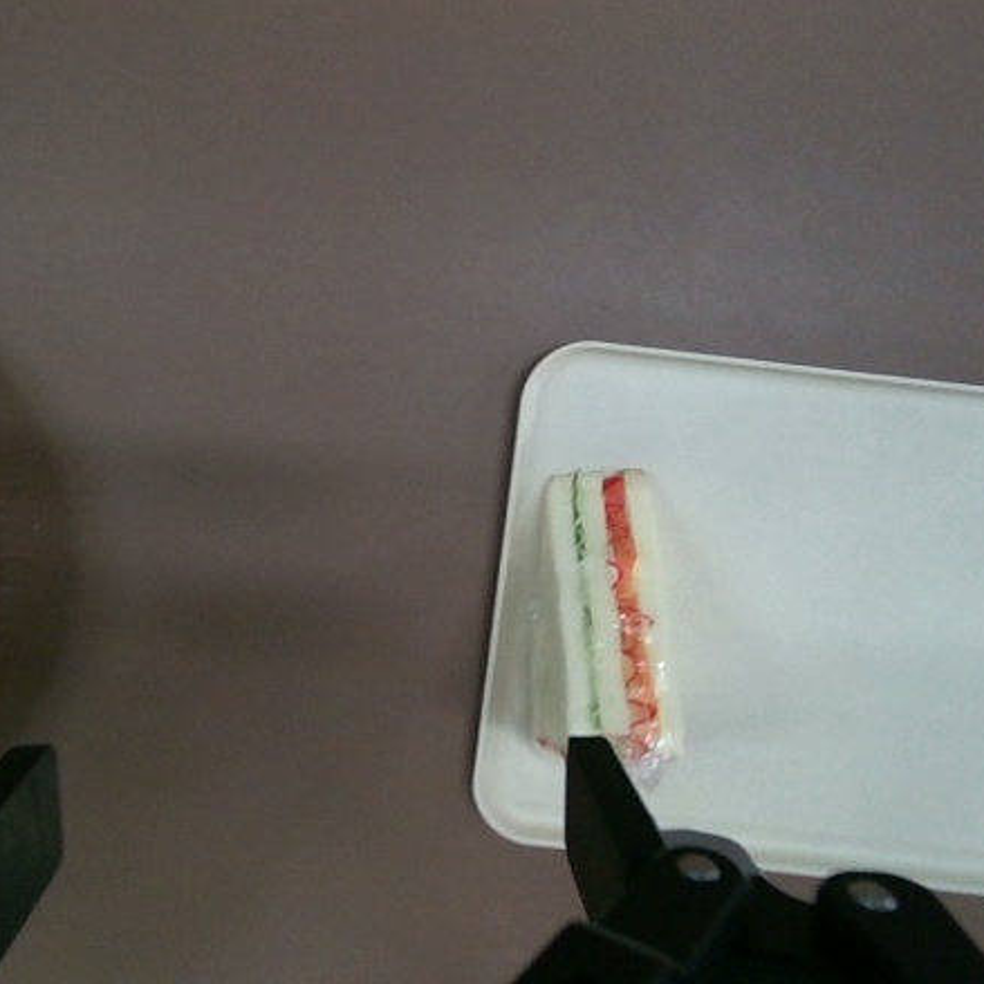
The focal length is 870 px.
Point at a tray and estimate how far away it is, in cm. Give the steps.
Position in the image: (906, 557)
Edges: (804, 872), (860, 376)
Size in the image = sqrt((860 - 804)^2 + (872 - 376)^2) = 499 px
Real size ≈ 26.6 cm
Distance = focal length * real size / size in the image = 870 * 26.6 / 499 = 46.4 cm
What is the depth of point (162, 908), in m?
0.48
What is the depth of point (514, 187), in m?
0.44
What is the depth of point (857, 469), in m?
0.44
